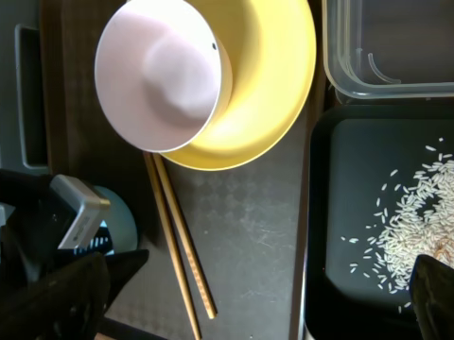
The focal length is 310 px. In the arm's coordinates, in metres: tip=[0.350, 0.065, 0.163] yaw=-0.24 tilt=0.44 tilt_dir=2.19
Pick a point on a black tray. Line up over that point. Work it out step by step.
Black tray: at (370, 140)
Where the gripper would land: (324, 183)
Offset right in the image: about 0.033 m
Offset up in the image: about 0.036 m
Image right, in the arm's axes = (cos(yaw), sin(yaw)) = (cos(-0.24), sin(-0.24)) = (0.971, -0.238)
Image up, in the arm's axes = (-sin(yaw), cos(yaw)) = (0.238, 0.971)
Move = offset right * image right + offset up * image up = 0.033 * (0.971, -0.238) + 0.036 * (0.238, 0.971) = (0.041, 0.027) m
Goal = tip + move = (0.350, 0.065) + (0.041, 0.027) = (0.391, 0.092) m
Length of the move = sqrt(0.041^2 + 0.027^2) = 0.049 m
Lined up before the move (within 0.02 m)? 0.049 >= 0.02, so no
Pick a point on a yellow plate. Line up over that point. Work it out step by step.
Yellow plate: at (263, 28)
Where the gripper would land: (324, 183)
Offset right in the image: about -0.053 m
Offset up in the image: about 0.125 m
Image right, in the arm's axes = (cos(yaw), sin(yaw)) = (cos(-0.24), sin(-0.24)) = (0.971, -0.238)
Image up, in the arm's axes = (-sin(yaw), cos(yaw)) = (0.238, 0.971)
Move = offset right * image right + offset up * image up = -0.053 * (0.971, -0.238) + 0.125 * (0.238, 0.971) = (-0.022, 0.134) m
Goal = tip + move = (0.350, 0.065) + (-0.022, 0.134) = (0.328, 0.199) m
Length of the move = sqrt((-0.022)^2 + 0.134^2) = 0.136 m
Lined up before the move (within 0.02 m)? 0.136 >= 0.02, so no
